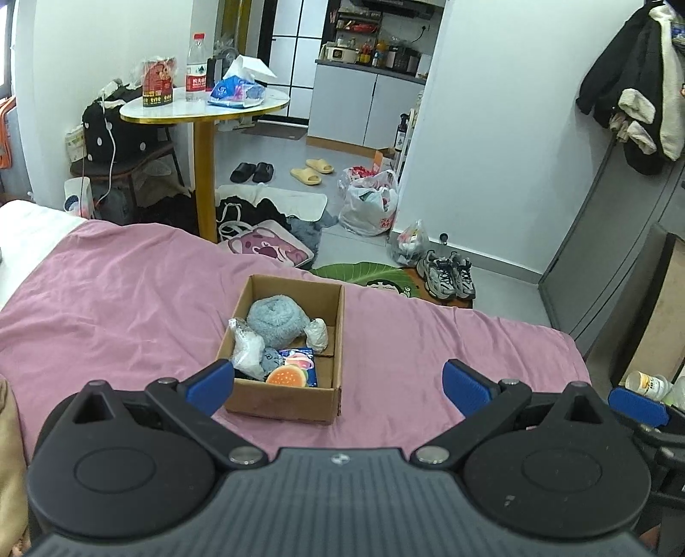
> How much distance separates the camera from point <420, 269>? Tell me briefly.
Close to 143.2 centimeters.
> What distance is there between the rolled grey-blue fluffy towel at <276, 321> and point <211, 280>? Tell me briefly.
Somewhere around 21.6 centimeters.
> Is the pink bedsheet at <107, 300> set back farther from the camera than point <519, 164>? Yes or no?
no
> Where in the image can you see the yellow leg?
<205, 178>
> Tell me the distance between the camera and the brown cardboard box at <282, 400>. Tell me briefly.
36.4 centimeters or so.
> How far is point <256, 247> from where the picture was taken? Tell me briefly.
Roughly 124.4 centimeters from the viewpoint.
